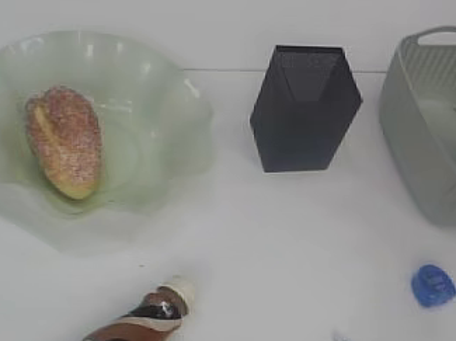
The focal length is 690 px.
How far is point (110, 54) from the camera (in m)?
0.678
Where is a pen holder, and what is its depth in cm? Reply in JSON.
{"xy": [307, 103], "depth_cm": 62.7}
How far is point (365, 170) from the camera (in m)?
0.747
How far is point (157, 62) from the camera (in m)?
0.681
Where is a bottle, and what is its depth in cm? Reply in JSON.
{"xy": [142, 330], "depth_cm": 53.1}
